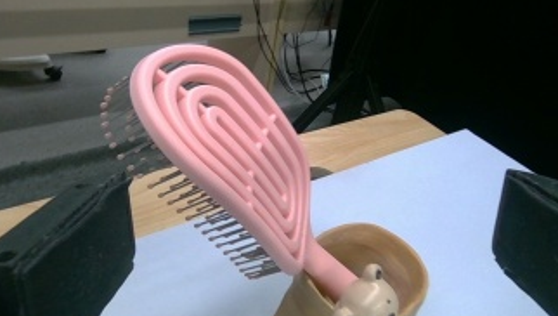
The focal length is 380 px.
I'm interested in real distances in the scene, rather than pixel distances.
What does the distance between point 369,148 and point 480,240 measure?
0.180m

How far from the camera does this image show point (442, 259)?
1.101ft

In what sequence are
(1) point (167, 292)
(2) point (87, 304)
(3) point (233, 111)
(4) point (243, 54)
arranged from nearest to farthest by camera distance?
1. (2) point (87, 304)
2. (3) point (233, 111)
3. (1) point (167, 292)
4. (4) point (243, 54)

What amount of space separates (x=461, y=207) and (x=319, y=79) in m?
1.627

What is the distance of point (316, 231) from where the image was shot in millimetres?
338

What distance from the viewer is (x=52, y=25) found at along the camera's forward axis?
1102 millimetres

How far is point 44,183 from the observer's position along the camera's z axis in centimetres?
115.4

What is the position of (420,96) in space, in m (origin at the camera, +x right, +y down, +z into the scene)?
(0.475, -0.207, 1.273)

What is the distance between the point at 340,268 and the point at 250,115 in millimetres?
97

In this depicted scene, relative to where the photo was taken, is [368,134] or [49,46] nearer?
[368,134]

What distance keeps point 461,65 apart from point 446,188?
82.8cm

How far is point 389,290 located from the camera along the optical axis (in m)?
0.178

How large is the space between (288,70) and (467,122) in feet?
3.265

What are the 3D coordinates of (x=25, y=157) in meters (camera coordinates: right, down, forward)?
(-0.843, -0.003, 1.227)

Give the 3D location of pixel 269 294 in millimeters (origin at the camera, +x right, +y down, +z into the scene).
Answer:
(-7, 102, 280)

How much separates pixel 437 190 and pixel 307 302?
268mm

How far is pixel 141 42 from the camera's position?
1.281 meters

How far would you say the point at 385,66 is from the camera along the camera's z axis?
4.619 ft

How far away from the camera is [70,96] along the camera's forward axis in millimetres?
1541

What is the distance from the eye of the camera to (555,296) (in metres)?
0.075

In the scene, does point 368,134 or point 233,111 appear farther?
point 368,134

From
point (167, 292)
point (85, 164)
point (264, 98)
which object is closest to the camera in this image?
point (264, 98)

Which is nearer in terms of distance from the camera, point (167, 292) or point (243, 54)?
point (167, 292)
